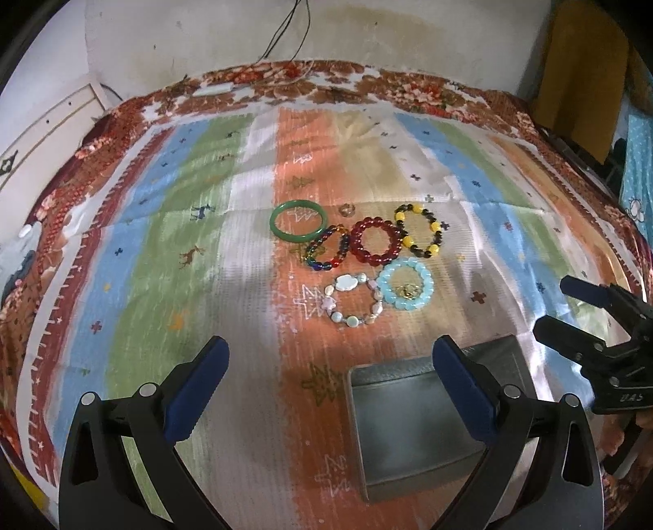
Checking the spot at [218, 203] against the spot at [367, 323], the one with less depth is the spot at [367, 323].
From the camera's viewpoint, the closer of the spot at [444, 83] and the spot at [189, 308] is the spot at [189, 308].
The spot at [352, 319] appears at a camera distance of 0.23 meters.
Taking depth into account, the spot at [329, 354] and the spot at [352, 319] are 0.04 meters apart.
